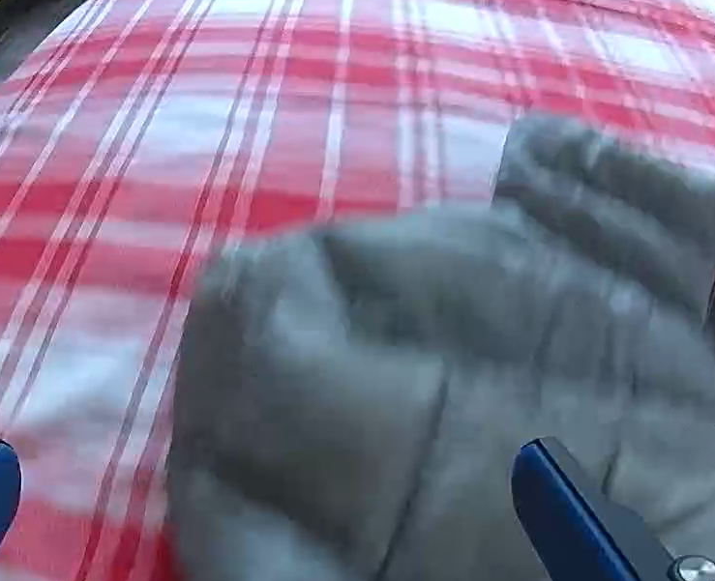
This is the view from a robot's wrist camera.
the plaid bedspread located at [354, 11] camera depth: 0.43 metres
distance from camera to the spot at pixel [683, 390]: 0.23 metres
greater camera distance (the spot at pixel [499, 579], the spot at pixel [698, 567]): the spot at pixel [499, 579]
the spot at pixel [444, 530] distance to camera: 0.17 metres
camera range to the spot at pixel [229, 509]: 0.17 metres
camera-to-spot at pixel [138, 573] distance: 0.18 metres
